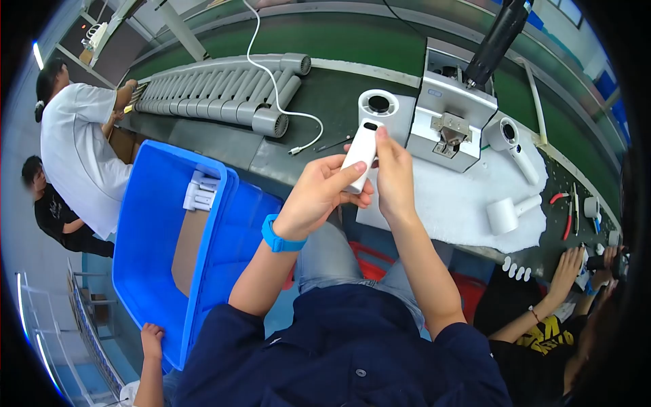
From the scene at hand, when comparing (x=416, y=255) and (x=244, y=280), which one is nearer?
(x=416, y=255)

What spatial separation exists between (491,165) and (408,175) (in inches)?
9.57

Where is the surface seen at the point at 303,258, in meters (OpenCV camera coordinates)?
(-0.038, 0.157, 0.541)

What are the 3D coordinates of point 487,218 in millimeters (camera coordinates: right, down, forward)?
(313, 36, 291)

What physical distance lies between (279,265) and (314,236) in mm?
295

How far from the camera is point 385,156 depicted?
0.245 m

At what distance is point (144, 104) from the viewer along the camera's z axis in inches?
23.11

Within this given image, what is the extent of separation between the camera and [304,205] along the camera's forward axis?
223 millimetres

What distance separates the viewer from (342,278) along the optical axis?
1.656 feet

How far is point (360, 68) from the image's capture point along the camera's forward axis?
16.68 inches

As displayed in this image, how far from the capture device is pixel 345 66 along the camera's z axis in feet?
1.408

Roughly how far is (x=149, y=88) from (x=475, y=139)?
1195mm

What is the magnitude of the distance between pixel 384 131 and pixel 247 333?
319 millimetres

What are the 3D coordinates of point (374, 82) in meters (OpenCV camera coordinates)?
(0.125, -0.261, 0.404)

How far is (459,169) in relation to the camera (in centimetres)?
31.3

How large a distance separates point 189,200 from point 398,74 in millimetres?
858

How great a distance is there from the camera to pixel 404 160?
24.8 centimetres

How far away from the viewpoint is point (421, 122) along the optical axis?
282mm

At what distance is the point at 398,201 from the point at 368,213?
0.110 meters
